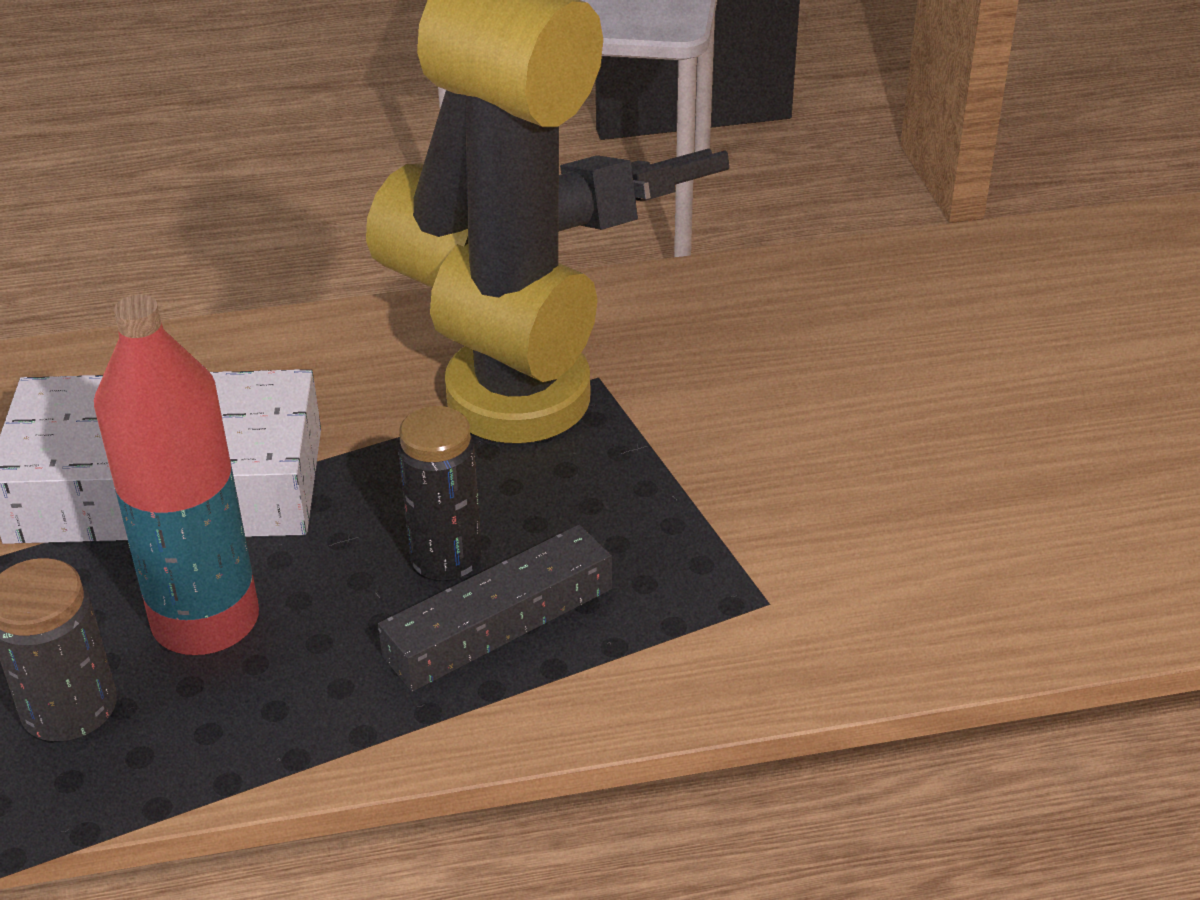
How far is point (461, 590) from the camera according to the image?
4.601ft

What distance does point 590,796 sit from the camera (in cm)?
215.9

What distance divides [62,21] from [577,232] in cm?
136.3

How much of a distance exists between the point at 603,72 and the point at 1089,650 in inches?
81.02

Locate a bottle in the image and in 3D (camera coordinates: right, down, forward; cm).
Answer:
(175,486), at (-31.1, 2.7, 129.1)

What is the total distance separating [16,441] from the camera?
1.498 meters

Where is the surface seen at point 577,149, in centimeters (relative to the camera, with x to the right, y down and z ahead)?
(-4.2, -56.5, 330.6)

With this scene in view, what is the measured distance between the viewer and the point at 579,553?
1.433 meters

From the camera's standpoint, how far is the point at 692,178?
175.1 cm

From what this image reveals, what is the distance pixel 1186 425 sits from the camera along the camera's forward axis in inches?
63.41

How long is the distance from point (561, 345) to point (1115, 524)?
50.5 centimetres

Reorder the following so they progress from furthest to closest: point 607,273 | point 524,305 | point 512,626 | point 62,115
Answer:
1. point 62,115
2. point 607,273
3. point 524,305
4. point 512,626

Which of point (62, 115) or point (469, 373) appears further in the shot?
point (62, 115)

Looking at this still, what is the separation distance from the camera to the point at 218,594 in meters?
1.373

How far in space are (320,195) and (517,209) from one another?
1799mm

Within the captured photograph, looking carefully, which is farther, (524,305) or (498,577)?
(524,305)

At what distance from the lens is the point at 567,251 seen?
305.1 cm

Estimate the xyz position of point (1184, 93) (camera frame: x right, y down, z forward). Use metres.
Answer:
(1.144, -0.698, 3.444)
